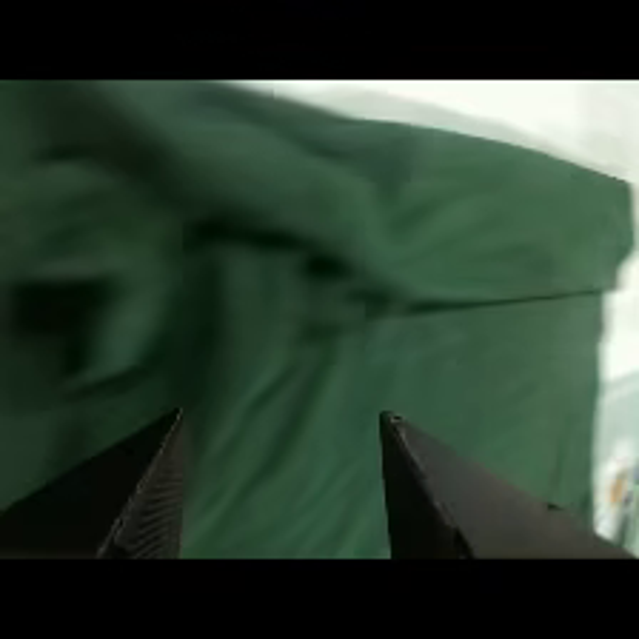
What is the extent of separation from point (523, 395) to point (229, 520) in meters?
0.291

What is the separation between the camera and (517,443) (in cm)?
53.3

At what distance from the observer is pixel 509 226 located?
467 mm

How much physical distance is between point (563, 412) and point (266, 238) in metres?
0.380

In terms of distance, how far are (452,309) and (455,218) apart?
57 mm

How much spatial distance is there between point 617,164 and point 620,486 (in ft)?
1.102

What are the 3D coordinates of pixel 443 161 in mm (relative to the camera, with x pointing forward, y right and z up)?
(403, 86, 100)

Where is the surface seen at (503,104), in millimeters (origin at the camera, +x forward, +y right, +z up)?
(449, 135, 149)

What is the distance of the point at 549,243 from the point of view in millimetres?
513

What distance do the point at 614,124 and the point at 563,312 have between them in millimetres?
167

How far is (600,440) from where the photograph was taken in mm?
654

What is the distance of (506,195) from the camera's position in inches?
18.05

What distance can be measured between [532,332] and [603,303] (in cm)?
13.0

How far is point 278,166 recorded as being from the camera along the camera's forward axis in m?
0.311

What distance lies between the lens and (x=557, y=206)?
51.3 cm

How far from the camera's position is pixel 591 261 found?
0.573 metres

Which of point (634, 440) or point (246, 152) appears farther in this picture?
point (634, 440)

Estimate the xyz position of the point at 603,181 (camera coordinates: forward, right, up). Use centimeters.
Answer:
(56.4, 25.2, 12.3)

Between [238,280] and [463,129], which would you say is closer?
[238,280]

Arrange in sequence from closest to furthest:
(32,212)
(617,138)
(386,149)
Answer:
(32,212), (386,149), (617,138)

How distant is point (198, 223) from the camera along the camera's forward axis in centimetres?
28.8

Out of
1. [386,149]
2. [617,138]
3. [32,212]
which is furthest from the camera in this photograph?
[617,138]

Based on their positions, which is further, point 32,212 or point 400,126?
point 400,126
